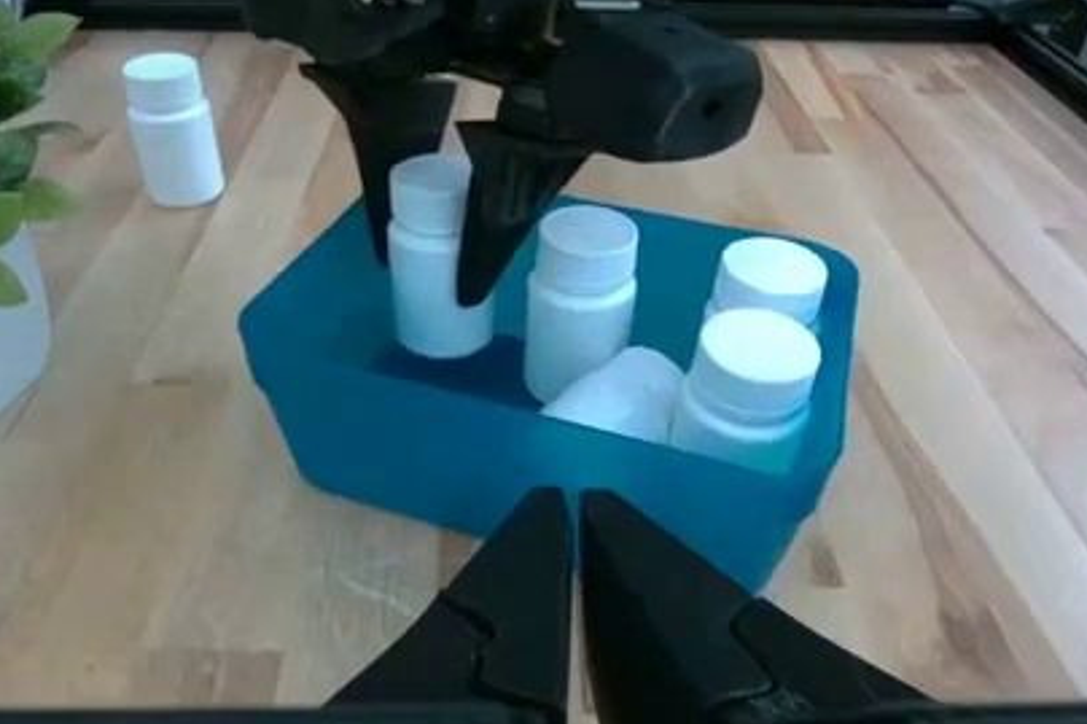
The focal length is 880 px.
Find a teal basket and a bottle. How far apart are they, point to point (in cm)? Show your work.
Teal basket: pixel (415, 431), depth ≈ 26.1 cm
Bottle: pixel (582, 286), depth ≈ 28.7 cm
Offset across the image ≈ 6.9 cm
Depth offset = 28.7 - 26.1 = 2.6 cm
Total distance = sqrt(offset across the image^2 + depth offset^2) = sqrt(6.9^2 + 2.6^2) = 7.4 cm
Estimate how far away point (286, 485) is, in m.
0.31
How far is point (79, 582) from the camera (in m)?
0.28
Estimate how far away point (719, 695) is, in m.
0.06
